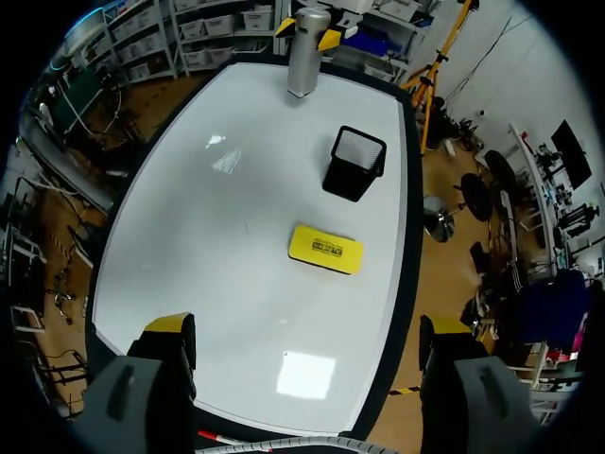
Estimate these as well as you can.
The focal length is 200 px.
The distance between the camera and the spot at pixel (203, 309) comes out to 269 mm.
Checking the spot at pixel (227, 379) against the spot at pixel (437, 294), the farther from the camera turns out to be the spot at pixel (437, 294).
From the spot at pixel (153, 288) to the spot at pixel (203, 309) it is 109 mm.
